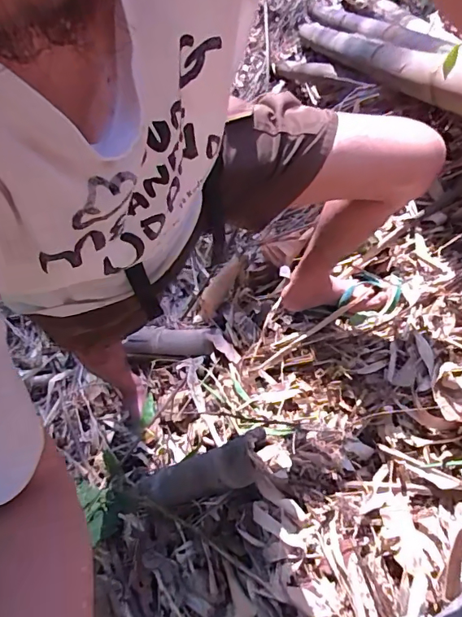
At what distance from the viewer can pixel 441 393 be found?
72.2 cm

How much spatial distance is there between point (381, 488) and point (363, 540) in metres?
0.082

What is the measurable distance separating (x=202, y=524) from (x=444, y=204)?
811 millimetres

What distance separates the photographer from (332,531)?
0.708 meters

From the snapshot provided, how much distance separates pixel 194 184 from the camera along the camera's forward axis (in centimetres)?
45.3

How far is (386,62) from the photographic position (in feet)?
3.671

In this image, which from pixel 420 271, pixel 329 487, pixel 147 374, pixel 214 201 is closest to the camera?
pixel 214 201

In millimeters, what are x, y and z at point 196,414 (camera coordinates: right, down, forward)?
(-83, 253, 1124)

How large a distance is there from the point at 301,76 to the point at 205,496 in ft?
5.002

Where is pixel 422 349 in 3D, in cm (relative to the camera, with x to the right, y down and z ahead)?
(33.2, 7.1, 81.7)

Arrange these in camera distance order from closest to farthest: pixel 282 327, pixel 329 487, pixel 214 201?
pixel 214 201
pixel 329 487
pixel 282 327

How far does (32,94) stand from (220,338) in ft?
3.395

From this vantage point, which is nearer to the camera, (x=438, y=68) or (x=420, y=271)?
(x=438, y=68)

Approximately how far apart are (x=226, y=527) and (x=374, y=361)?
1.342 ft

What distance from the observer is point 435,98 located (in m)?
0.862

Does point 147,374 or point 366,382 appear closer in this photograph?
point 366,382

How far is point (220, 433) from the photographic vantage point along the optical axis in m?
1.012

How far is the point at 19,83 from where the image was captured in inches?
7.94

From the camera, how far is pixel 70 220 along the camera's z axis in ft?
0.923

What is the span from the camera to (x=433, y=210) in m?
1.031

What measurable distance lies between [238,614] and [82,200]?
682 mm

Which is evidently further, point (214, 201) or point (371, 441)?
point (371, 441)

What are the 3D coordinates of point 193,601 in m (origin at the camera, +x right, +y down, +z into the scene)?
(-0.064, 0.493, 0.793)
